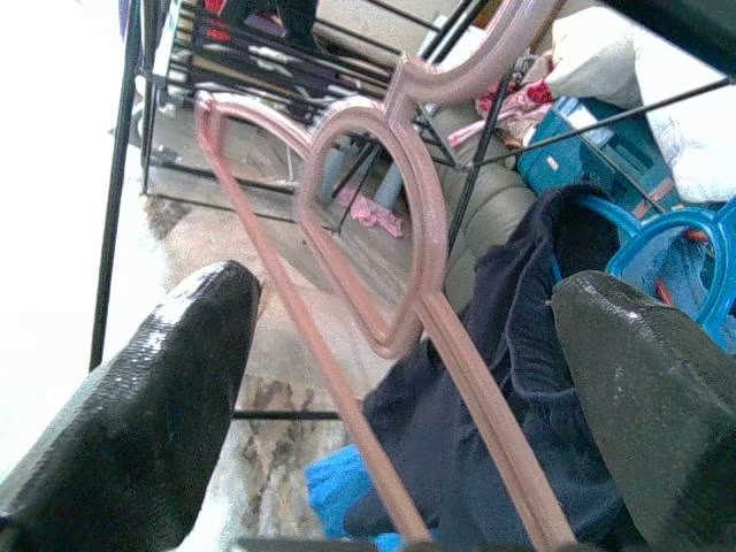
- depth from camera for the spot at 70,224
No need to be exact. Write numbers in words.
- Ninety-nine centimetres.
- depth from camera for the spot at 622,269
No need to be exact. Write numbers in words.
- Twenty-nine centimetres.
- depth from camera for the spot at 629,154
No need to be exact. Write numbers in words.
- Eighty-nine centimetres.
